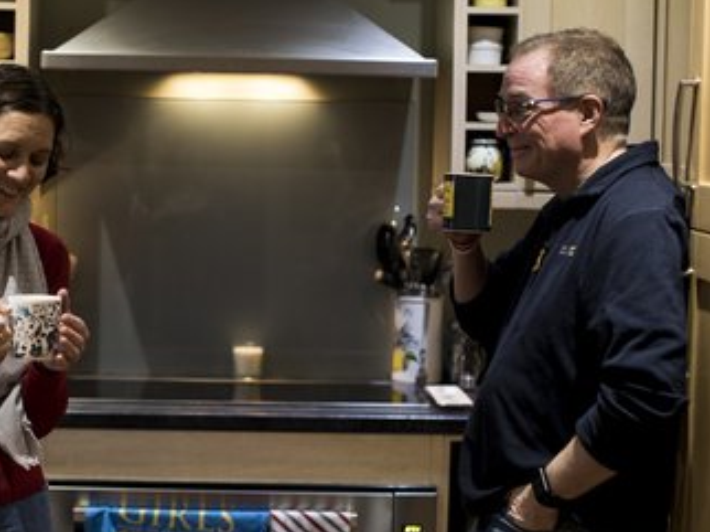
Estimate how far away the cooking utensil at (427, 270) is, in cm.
387.1
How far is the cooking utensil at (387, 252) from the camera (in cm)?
398.6
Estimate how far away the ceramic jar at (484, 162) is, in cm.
368.9
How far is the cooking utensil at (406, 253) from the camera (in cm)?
393.9
